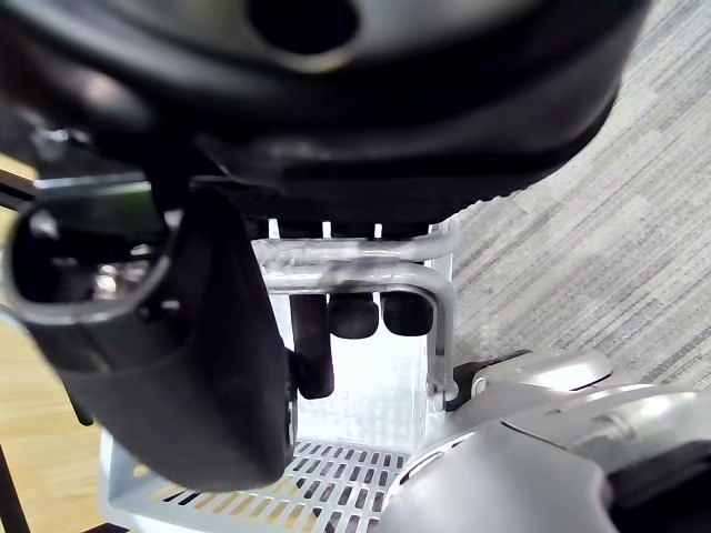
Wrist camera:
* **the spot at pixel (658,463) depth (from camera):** 9 cm
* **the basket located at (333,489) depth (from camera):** 30 cm
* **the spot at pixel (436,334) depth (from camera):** 11 cm
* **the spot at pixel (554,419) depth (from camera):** 11 cm
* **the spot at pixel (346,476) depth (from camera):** 31 cm
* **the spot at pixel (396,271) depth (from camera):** 9 cm
